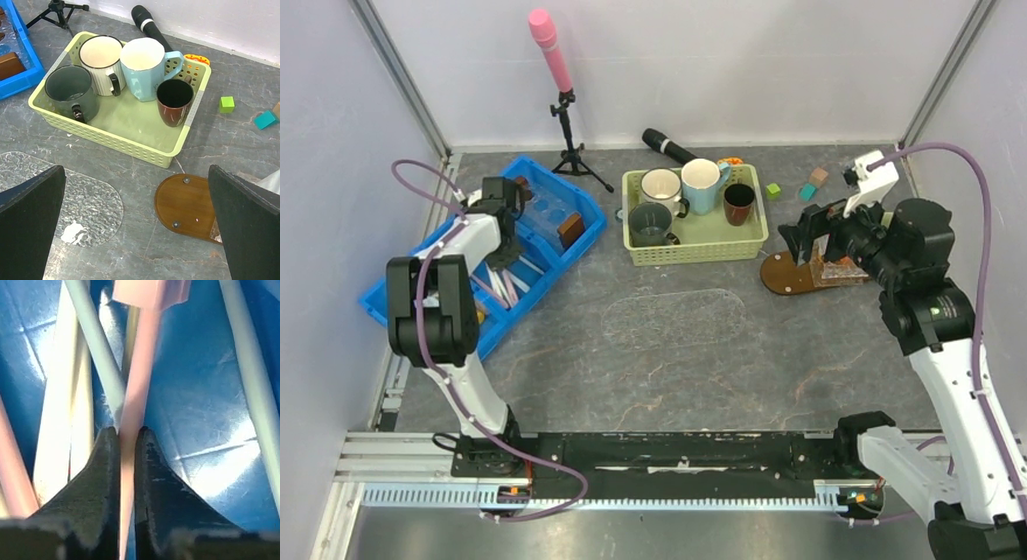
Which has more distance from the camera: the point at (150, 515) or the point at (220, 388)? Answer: the point at (220, 388)
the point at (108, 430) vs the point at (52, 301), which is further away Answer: the point at (52, 301)
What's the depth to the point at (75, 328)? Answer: around 14.8 centimetres
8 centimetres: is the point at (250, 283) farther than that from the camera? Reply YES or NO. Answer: YES
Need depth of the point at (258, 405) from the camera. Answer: around 15.7 centimetres
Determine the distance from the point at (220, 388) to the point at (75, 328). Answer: around 5.9 centimetres
